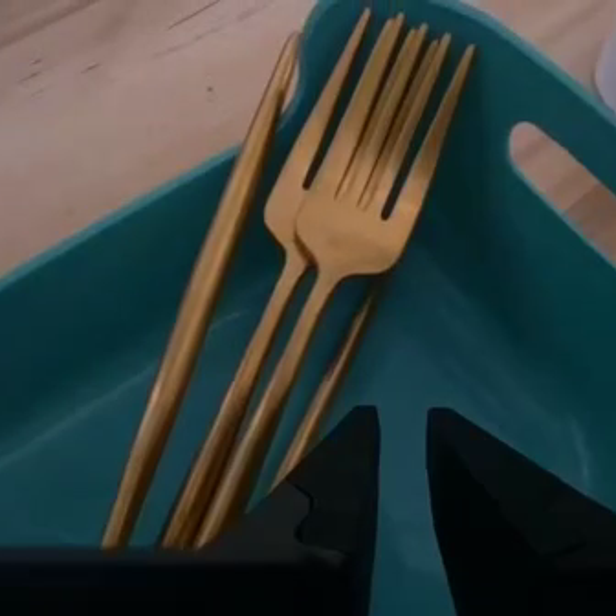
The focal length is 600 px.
Measured in the wrist cam image, the handle at (x=198, y=486)'s vertical distance from the end effector's aim line is 0.7 in down.
Measured in the wrist cam image, the gold utensil at (x=195, y=312)'s vertical distance from the end effector's aim line is 0.5 in up.
In the pointing direction, the distance still to close between the jaws and the gold utensil at (x=195, y=312) is 1.4 in.
Horizontally, the handle at (x=198, y=486) is offset from the gripper to the left.
Along the gripper's pointing direction, the handle at (x=198, y=486) lies ahead of the fingertips by 0.4 in.
Aligning the TCP with the gold utensil at (x=195, y=312) requires a shift to the left.
